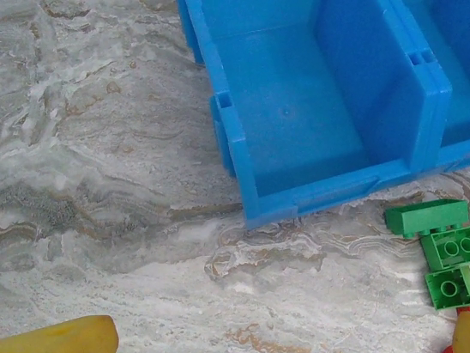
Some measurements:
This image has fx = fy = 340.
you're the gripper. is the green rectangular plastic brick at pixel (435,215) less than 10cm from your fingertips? No
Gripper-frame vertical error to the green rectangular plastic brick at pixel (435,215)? Down 6.1cm
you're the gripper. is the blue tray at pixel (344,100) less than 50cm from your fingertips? Yes
